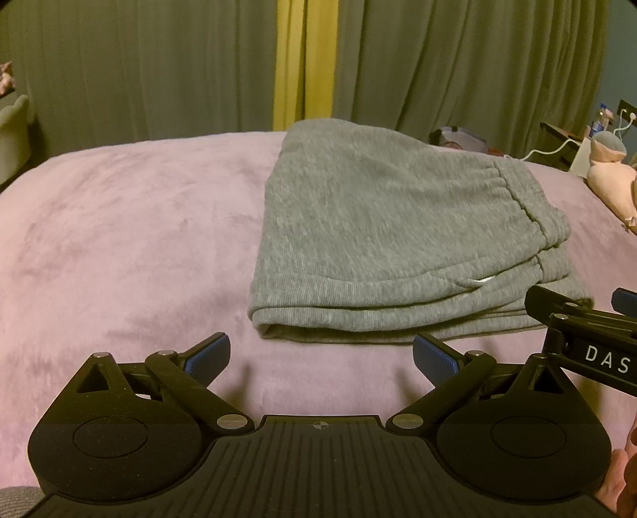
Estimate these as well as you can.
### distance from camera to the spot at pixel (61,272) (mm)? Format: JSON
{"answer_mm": 273}

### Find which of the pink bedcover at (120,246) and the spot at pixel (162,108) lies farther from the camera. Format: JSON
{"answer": "spot at pixel (162,108)"}

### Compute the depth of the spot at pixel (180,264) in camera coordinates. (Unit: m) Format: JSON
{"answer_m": 0.28}

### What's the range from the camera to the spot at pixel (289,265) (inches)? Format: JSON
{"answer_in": 8}

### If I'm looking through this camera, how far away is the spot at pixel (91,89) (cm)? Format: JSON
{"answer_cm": 99}

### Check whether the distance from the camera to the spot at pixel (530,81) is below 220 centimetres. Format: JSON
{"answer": true}

